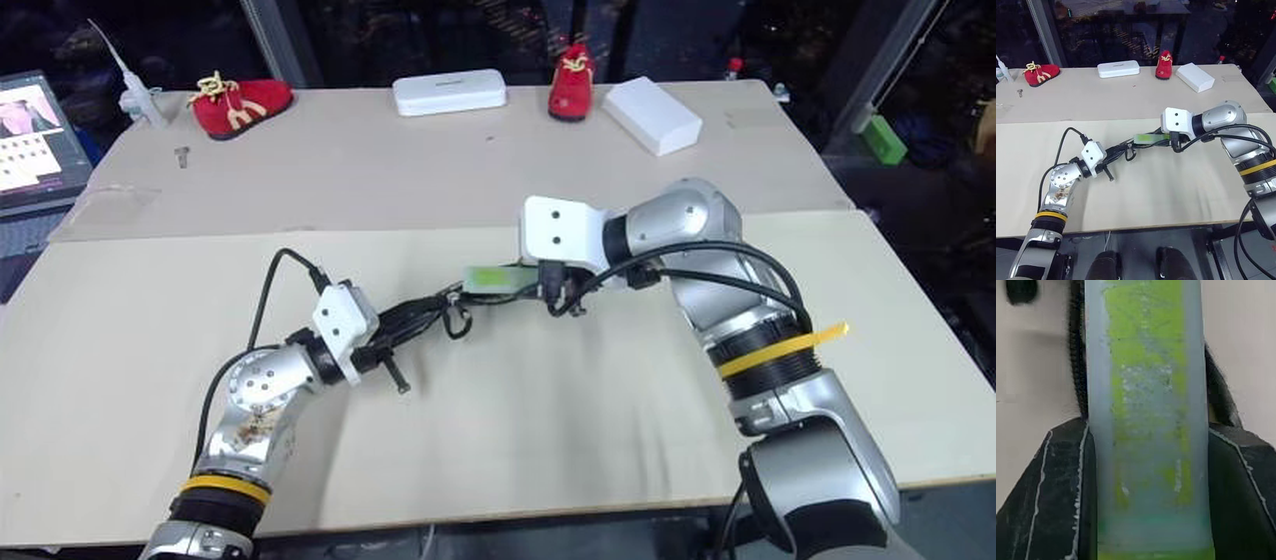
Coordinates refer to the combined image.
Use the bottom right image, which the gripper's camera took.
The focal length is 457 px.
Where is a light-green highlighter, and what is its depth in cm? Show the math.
Position in the image: (1145, 338)
Edge pixels: (1089, 423), (1207, 418)
Size in pixels = √((1207 − 1089)² + (423 − 418)²) = 118 px
Physical size ≈ 2.3 cm
Depth = focal length × physical size / size in pixels = 457 × 2.3 / 118 = 8.9 cm
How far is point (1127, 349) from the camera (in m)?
0.092
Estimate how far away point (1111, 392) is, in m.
0.091
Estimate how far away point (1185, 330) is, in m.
0.092
